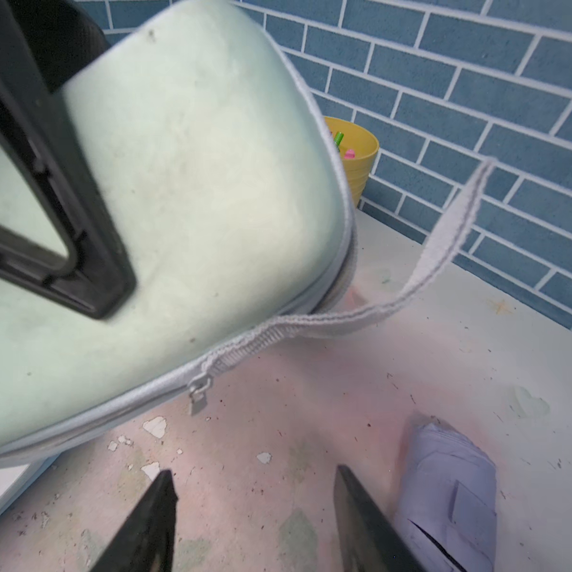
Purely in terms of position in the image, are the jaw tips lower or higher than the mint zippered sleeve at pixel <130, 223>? Lower.
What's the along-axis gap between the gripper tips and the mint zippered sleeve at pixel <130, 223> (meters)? 0.020 meters.
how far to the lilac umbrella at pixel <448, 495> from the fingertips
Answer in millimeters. 231 millimeters.
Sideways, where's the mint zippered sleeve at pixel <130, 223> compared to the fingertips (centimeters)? 3.1 centimeters to the left.
